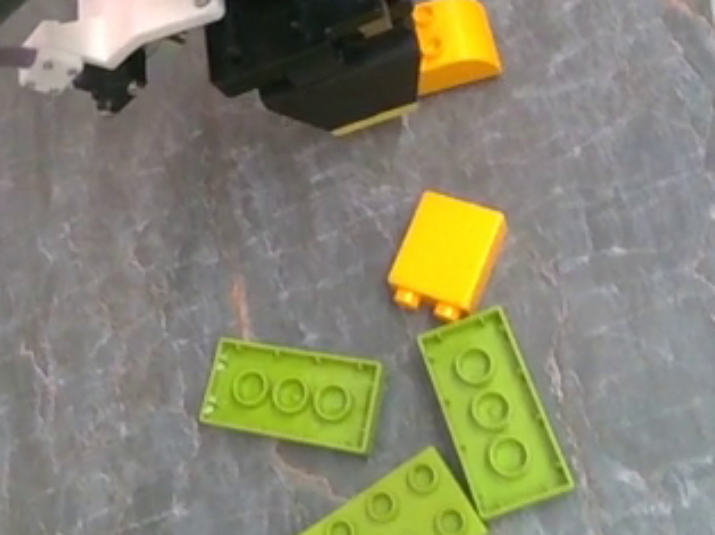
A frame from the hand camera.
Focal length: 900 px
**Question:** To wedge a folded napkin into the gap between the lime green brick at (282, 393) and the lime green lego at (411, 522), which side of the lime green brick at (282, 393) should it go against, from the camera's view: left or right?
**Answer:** Right.

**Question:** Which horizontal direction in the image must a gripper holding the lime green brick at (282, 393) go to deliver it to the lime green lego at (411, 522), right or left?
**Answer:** Right.

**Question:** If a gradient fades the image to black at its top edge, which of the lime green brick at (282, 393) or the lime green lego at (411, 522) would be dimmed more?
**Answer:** The lime green brick.

